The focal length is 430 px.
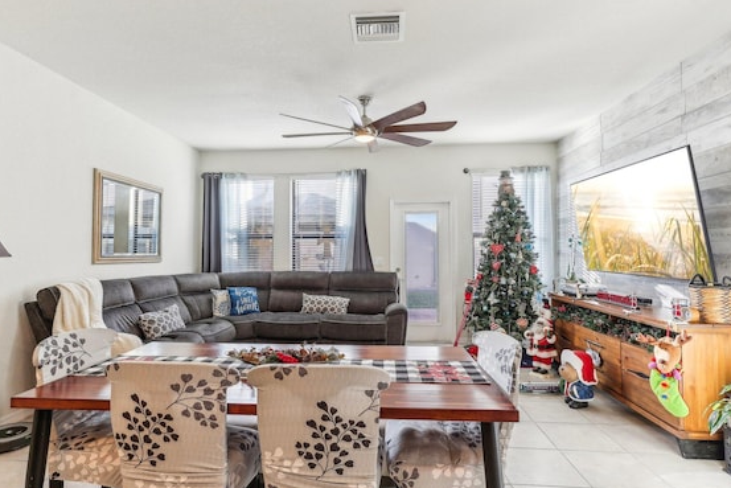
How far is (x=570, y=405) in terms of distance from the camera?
375cm

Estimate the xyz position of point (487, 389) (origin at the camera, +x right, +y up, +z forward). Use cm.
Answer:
(51, -61, 185)

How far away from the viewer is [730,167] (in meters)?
2.98

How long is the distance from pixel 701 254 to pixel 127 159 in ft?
16.7

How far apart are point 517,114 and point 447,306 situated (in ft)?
8.66

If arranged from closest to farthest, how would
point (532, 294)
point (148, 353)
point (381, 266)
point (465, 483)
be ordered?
1. point (465, 483)
2. point (148, 353)
3. point (532, 294)
4. point (381, 266)

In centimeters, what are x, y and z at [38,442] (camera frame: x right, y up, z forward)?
(-133, -81, 172)

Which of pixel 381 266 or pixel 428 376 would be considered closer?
pixel 428 376

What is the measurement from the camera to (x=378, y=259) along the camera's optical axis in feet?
19.9

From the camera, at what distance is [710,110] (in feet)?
10.3

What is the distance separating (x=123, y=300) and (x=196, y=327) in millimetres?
732

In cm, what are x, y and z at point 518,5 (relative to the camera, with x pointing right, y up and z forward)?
(91, 141, 261)

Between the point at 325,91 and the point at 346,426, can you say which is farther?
the point at 325,91

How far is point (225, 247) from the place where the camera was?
617 centimetres

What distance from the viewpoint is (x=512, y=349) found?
6.68 ft

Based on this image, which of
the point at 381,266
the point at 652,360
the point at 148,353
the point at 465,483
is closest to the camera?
the point at 465,483

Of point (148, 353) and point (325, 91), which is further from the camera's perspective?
point (325, 91)

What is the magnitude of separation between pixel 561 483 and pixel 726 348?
1328 mm

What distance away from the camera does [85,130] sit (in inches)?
151

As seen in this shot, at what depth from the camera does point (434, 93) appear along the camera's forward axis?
13.2 feet

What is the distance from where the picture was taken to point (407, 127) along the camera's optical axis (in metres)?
3.59

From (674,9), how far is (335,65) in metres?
2.21

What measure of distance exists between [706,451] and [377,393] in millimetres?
2609
